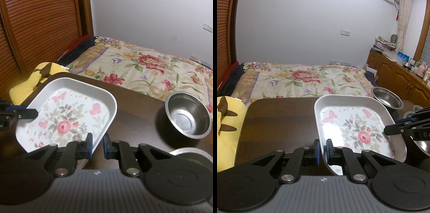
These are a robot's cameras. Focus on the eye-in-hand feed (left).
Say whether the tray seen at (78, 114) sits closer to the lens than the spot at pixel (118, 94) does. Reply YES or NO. YES
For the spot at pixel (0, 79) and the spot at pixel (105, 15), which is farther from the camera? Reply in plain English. The spot at pixel (105, 15) is more distant.
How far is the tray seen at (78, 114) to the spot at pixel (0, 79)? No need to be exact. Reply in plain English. Around 30 in, point to point.
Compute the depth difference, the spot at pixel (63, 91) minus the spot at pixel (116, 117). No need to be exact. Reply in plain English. Around -3 in, I think.
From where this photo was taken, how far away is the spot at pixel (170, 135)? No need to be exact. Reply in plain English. I'd estimate 9 in.
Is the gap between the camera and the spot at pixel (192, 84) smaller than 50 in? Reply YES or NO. YES
